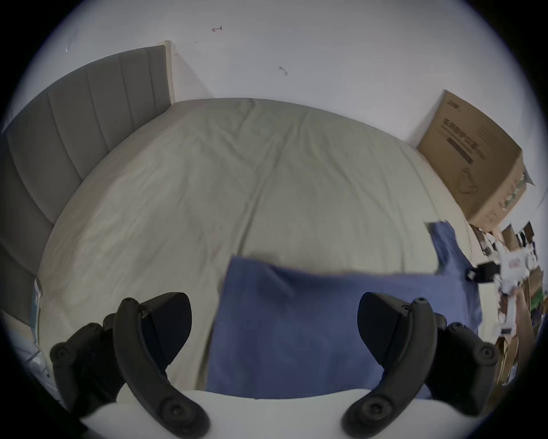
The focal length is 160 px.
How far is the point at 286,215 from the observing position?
0.799 ft

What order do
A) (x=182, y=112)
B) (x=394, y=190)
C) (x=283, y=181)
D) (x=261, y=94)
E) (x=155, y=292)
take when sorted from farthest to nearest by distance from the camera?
(x=261, y=94), (x=182, y=112), (x=394, y=190), (x=283, y=181), (x=155, y=292)

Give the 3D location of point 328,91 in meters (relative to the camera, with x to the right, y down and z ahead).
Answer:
(0.266, -0.629, 0.601)

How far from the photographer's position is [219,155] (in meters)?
0.318

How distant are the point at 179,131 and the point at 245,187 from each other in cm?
33.3

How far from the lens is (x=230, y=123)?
43.0cm

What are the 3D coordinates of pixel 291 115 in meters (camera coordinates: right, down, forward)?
(0.064, -0.391, 0.526)

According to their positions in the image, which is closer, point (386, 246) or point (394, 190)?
point (386, 246)

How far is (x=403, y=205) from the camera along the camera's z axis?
1.008ft

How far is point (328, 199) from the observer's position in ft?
0.909

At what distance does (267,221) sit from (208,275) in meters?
0.108

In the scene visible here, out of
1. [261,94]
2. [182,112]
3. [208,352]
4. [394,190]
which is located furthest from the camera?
[261,94]

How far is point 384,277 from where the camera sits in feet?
0.648

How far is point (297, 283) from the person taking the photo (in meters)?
0.183

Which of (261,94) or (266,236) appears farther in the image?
(261,94)

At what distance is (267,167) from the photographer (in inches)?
12.13

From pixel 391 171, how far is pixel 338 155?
0.624 feet

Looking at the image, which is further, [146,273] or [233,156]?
[233,156]

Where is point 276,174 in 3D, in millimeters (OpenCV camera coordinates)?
(5, -86, 298)

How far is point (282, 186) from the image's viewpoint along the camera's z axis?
11.05 inches

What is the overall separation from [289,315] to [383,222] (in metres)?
0.239

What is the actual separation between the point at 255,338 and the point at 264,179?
246mm

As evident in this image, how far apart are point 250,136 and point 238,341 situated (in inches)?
16.59
